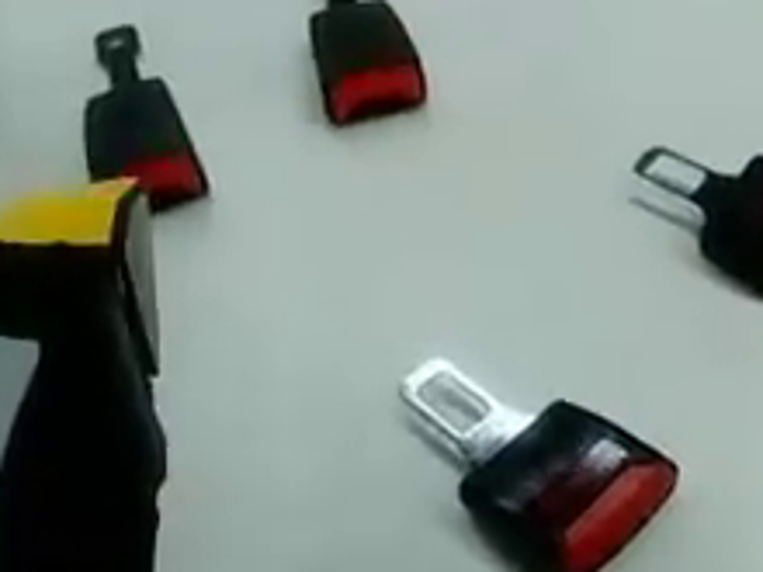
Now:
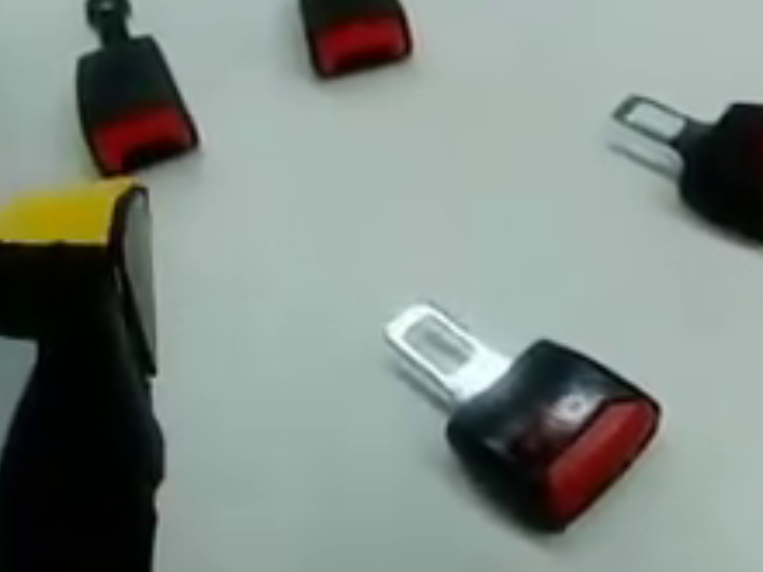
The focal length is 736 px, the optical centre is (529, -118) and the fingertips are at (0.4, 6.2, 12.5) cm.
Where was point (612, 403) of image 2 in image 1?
[630, 465]
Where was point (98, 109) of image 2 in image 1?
[106, 155]
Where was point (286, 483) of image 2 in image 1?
[295, 534]
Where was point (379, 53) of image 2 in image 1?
[393, 100]
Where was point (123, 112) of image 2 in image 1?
[131, 158]
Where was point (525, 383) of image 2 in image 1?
[541, 443]
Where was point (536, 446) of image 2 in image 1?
[552, 506]
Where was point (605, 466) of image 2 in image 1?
[622, 524]
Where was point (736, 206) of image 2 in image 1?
[758, 261]
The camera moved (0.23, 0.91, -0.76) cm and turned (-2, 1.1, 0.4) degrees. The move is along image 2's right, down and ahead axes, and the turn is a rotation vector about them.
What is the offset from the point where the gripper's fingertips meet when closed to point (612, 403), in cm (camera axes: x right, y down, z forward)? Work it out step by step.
In image 1: (630, 465)
Lens distortion: too large to triangulate
Depth by eye ≈ 17.7 cm
Right of the camera ≈ 2.5 cm
Down from the camera ≈ 15.5 cm
Offset = (right, down, depth) - fingertips = (2.5, 15.5, 17.7) - (0.4, 6.2, 12.5) = (2.1, 9.3, 5.2) cm
Between the fingers? no
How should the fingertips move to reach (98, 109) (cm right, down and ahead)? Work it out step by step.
In image 1: (106, 155)
Lens distortion: too large to triangulate
Depth by eye ≈ 27.9 cm
Right of the camera ≈ -19.4 cm
Down from the camera ≈ 10.2 cm
Offset = (right, down, depth) - fingertips = (-19.4, 10.2, 27.9) - (0.4, 6.2, 12.5) = (-19.8, 4.0, 15.4) cm
Between the fingers? no
